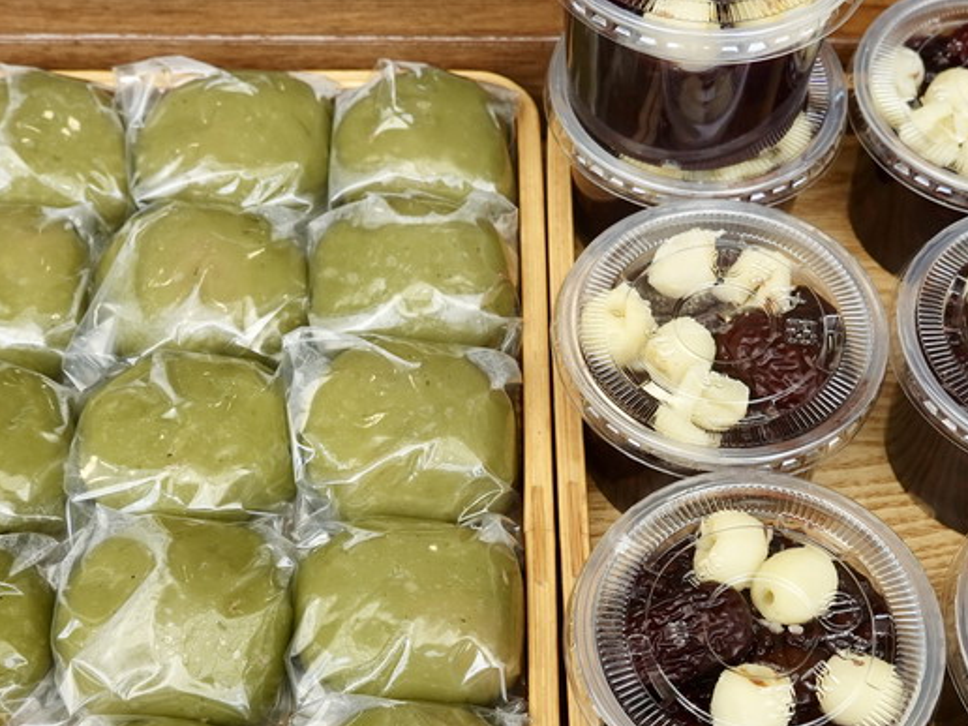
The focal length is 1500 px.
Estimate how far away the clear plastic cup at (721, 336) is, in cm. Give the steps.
Opposite edges: (555, 346), (888, 346)
Real size: about 8.5 cm
Size in pixels = 888 - 555 = 333 px
Distance = focal length * real size / size in pixels = 1500 * 8.5 / 333 = 38.3 cm
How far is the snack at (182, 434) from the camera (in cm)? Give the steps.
Opposite edges: (72, 445), (290, 445)
Real size: about 5.4 cm
Size in pixels = 290 - 72 = 218 px
Distance = focal length * real size / size in pixels = 1500 * 5.4 / 218 = 37.2 cm
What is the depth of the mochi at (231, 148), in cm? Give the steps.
Opposite edges: (131, 140), (329, 140)
Real size: about 5.6 cm
Size in pixels = 329 - 131 = 198 px
Distance = focal length * real size / size in pixels = 1500 * 5.6 / 198 = 42.4 cm
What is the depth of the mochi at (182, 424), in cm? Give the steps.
Opposite edges: (72, 441), (290, 441)
Real size: about 5.4 cm
Size in pixels = 290 - 72 = 218 px
Distance = focal length * real size / size in pixels = 1500 * 5.4 / 218 = 37.2 cm
